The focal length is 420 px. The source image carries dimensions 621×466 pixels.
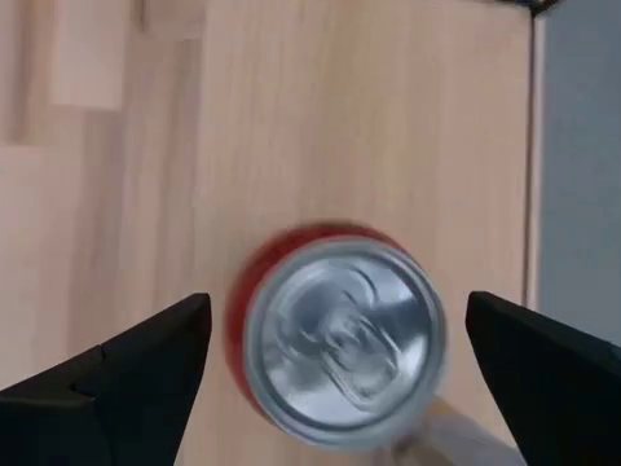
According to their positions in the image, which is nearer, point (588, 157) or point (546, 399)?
point (546, 399)

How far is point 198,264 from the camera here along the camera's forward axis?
0.22 metres

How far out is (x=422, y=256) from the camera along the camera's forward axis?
24.6 cm

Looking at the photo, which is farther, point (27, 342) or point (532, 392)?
point (27, 342)

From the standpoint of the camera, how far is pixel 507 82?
259 mm

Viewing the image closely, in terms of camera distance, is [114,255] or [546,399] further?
[114,255]

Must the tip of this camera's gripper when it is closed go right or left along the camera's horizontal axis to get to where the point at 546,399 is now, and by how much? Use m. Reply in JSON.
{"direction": "right", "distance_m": 0.035}

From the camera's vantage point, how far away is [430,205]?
0.813ft

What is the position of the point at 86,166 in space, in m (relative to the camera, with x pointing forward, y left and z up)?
(0.255, 0.138, 0.041)

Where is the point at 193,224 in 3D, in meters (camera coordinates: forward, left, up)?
(0.223, 0.063, 0.005)

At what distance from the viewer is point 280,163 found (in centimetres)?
23.2

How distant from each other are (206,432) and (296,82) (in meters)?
0.20

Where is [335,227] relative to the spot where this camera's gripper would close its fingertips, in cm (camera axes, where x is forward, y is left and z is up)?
(12.7, -0.5, 2.2)

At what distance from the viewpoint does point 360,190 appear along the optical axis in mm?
240

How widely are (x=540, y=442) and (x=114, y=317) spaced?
0.798ft

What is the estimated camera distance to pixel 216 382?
224mm

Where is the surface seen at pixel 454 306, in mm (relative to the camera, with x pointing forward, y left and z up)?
(250, -86, -43)

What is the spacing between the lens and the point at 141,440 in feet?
0.23

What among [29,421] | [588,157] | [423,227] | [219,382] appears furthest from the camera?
[588,157]

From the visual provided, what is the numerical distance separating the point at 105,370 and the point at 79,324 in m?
0.22

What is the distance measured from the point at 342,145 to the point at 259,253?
7.7 cm

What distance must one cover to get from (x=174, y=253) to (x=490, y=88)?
0.22m

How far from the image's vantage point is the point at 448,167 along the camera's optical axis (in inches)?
9.86

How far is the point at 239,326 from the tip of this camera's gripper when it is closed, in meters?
0.13

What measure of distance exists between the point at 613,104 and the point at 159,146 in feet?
4.96

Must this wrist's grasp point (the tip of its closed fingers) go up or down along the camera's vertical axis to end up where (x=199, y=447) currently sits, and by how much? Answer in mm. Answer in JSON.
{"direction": "down", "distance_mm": 96}

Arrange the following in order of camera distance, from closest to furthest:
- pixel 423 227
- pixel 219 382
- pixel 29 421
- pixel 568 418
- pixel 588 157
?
pixel 29 421, pixel 568 418, pixel 219 382, pixel 423 227, pixel 588 157
